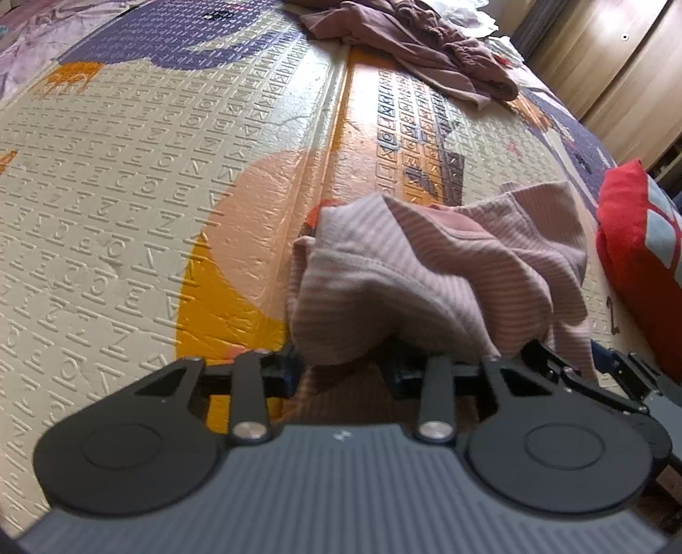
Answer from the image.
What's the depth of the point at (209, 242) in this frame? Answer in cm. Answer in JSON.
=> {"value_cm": 17.6}
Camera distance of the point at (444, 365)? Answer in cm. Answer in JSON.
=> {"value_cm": 8.7}
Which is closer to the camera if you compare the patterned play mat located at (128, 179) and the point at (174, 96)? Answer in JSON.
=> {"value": "patterned play mat located at (128, 179)"}
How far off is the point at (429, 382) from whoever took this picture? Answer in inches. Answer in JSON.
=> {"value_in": 3.1}
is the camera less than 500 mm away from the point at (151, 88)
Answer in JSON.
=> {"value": true}
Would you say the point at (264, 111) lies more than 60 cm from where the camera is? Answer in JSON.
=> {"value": false}
